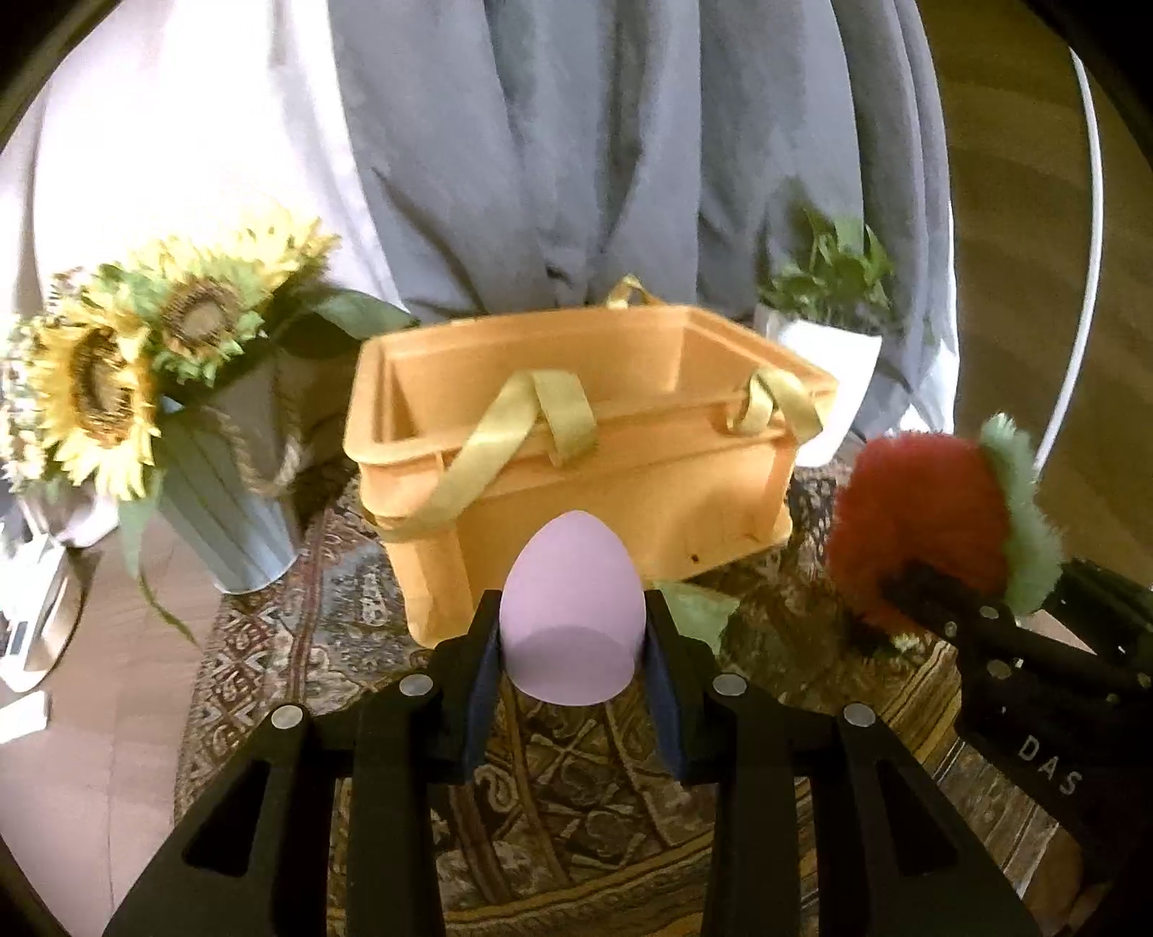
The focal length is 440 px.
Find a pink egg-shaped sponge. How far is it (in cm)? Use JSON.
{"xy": [574, 593], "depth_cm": 9.8}
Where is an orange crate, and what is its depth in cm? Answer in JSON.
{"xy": [694, 496], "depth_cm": 26.5}
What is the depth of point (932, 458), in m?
0.11
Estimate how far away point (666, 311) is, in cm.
37.0
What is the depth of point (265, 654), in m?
0.23
